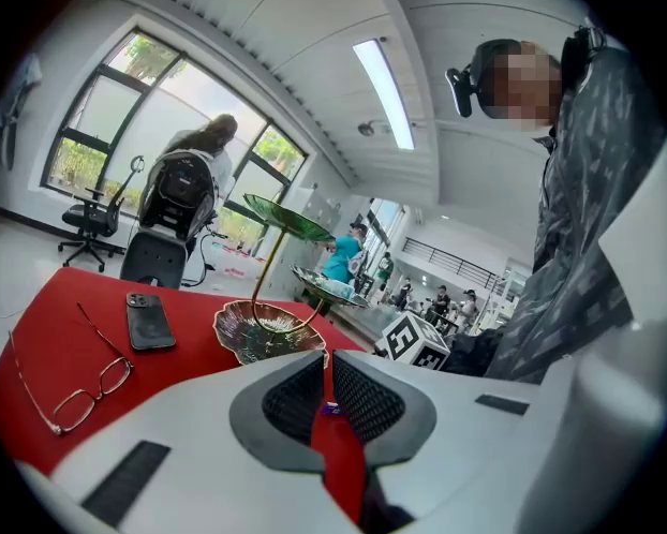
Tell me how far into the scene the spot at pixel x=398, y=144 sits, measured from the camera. About 62.5 inches
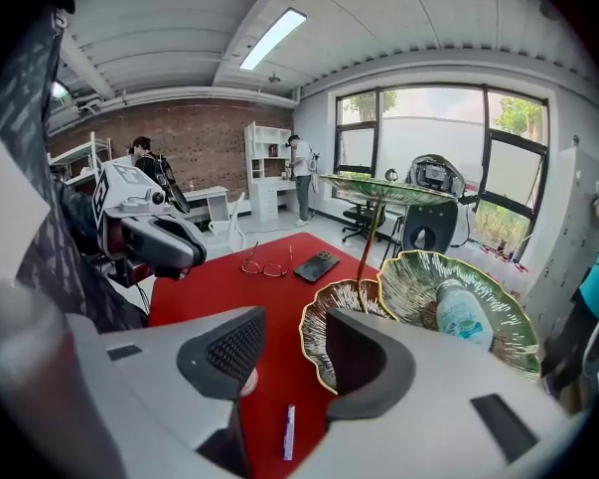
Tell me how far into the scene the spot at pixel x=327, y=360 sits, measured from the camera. About 7.7 inches
